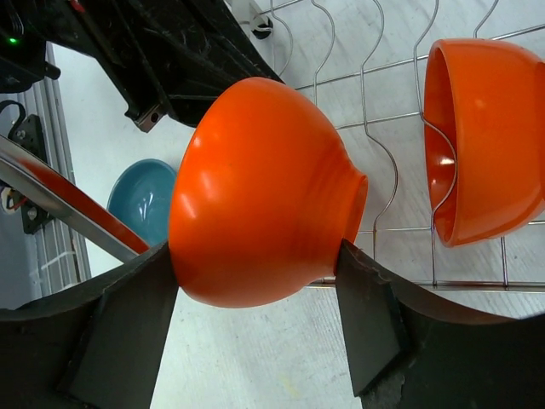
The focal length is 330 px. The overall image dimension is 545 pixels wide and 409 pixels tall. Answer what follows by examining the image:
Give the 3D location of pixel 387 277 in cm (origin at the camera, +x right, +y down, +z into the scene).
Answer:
(3.4, 2.0, 9.9)

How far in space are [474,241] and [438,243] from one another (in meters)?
0.096

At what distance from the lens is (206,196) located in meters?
0.115

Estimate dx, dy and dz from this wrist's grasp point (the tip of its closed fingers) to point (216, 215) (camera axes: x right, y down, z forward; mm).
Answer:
(-13, -15, -34)

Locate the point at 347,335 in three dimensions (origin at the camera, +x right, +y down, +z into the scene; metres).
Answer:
(0.029, 0.048, 0.128)

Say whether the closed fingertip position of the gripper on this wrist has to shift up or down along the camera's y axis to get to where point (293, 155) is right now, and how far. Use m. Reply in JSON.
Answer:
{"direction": "up", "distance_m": 0.037}

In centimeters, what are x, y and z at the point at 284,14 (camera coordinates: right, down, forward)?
(1.3, -20.6, 35.0)

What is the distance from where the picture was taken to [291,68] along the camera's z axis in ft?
1.113

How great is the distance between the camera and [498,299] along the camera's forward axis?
237 millimetres

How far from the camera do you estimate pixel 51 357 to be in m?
0.061

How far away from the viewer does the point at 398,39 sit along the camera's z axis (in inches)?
11.49

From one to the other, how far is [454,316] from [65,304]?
8.4cm

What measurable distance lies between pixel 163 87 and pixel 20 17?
115 mm

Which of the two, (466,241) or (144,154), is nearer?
(466,241)

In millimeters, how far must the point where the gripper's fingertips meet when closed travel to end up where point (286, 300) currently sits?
178

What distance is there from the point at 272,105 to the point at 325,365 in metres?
0.241

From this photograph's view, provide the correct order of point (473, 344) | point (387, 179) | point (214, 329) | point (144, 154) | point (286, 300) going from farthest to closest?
point (144, 154), point (214, 329), point (286, 300), point (387, 179), point (473, 344)

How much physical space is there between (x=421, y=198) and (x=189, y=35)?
207 mm

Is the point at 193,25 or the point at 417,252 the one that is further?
the point at 417,252

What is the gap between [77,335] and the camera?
70 millimetres

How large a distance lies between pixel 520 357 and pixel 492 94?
5.01 inches

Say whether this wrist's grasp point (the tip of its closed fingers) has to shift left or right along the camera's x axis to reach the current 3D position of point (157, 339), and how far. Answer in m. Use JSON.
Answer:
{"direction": "left", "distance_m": 0.035}

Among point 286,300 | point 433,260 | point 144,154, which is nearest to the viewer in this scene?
point 433,260

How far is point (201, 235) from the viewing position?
0.117 meters

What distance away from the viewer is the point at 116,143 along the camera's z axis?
453 millimetres

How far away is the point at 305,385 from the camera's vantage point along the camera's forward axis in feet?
0.962

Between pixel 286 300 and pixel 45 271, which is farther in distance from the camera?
pixel 45 271
